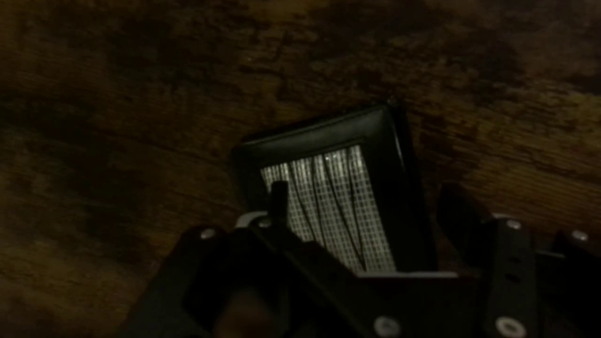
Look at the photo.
Distance of the surface at [106, 127] relative to the surface at [334, 109]?
=> 14.6 cm
What's the depth of the surface at [529, 132] in this frame?
=> 17.1 cm
Is distance camera to the surface at [229, 153] smaller than 30 cm? Yes or no?
=> yes
Quick one: depth of the surface at [334, 109]?
=> 18.7 cm
